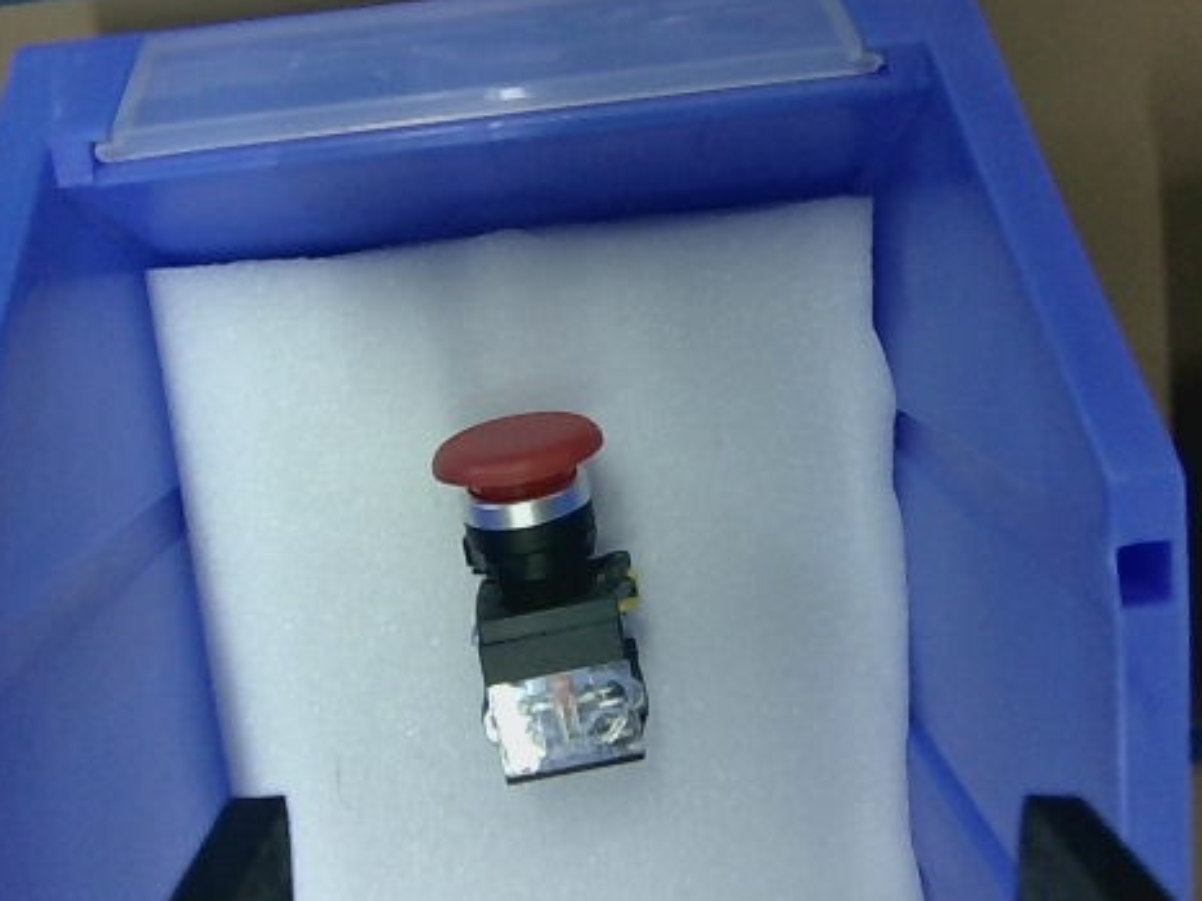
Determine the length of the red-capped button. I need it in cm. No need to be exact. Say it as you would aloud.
Four centimetres.
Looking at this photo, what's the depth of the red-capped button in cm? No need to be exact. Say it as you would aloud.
Twenty-five centimetres.
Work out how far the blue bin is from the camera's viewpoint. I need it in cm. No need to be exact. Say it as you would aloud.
Twenty-one centimetres.
